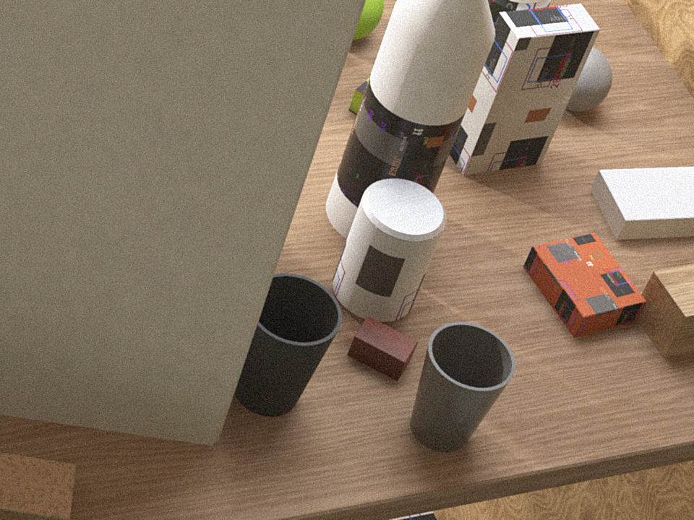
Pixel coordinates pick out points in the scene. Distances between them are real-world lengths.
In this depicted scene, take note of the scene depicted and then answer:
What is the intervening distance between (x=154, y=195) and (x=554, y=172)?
641 millimetres

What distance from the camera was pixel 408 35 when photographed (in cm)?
173.6

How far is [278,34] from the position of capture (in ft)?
4.55

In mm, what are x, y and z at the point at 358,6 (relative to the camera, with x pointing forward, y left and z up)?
(1371, -7, 165)

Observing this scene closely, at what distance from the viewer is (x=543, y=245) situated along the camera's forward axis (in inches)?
75.20

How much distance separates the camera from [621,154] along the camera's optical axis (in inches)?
81.75

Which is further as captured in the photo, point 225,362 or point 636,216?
point 636,216

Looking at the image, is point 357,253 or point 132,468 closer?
point 132,468

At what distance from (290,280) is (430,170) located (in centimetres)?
20.4

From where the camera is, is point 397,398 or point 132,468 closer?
point 132,468

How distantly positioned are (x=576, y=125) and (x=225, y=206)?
26.72 inches

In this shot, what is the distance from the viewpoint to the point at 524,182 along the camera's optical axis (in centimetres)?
201.0

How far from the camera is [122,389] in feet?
5.36

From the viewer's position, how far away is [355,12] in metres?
1.38

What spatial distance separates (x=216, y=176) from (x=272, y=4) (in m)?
0.16

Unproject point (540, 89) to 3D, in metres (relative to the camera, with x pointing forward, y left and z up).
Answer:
(1.944, -0.178, 0.158)

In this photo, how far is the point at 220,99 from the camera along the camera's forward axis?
1.43m
